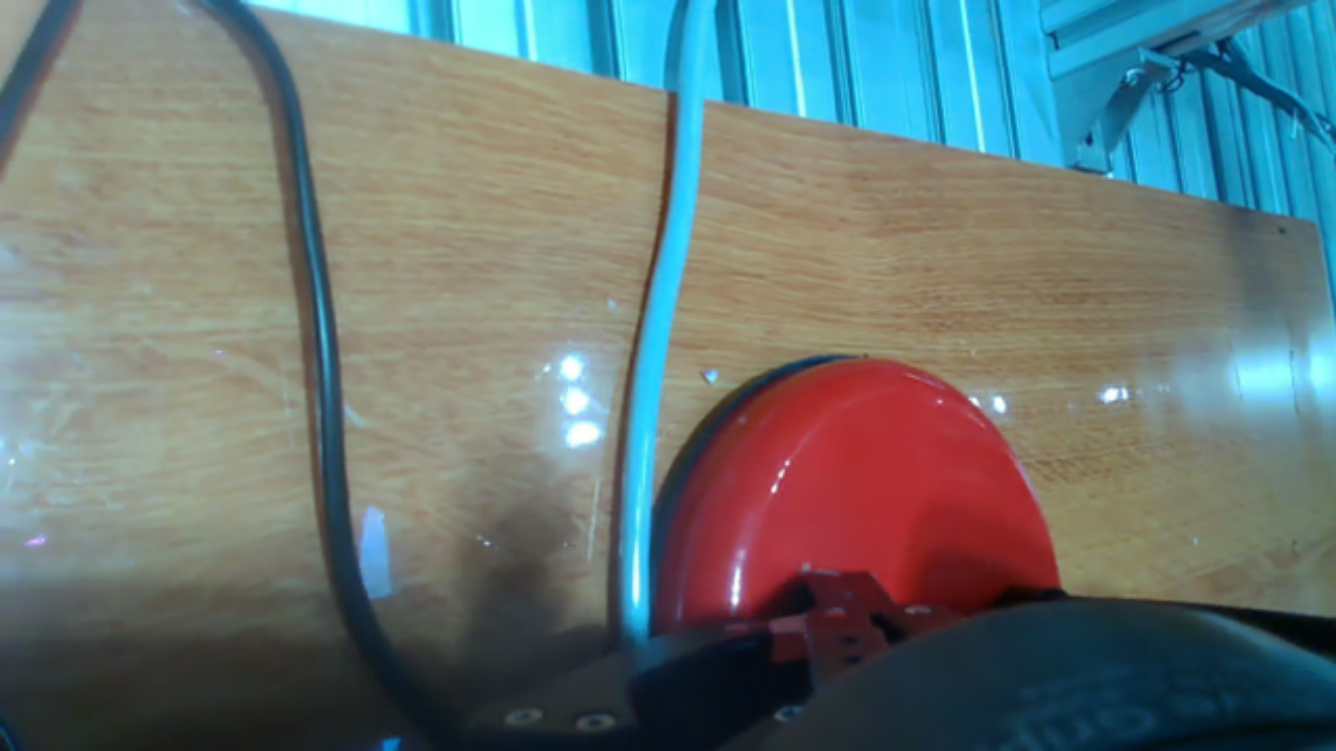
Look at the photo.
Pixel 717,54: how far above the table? Its height is 0.0 cm.
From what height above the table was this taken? It's 18.2 cm up.
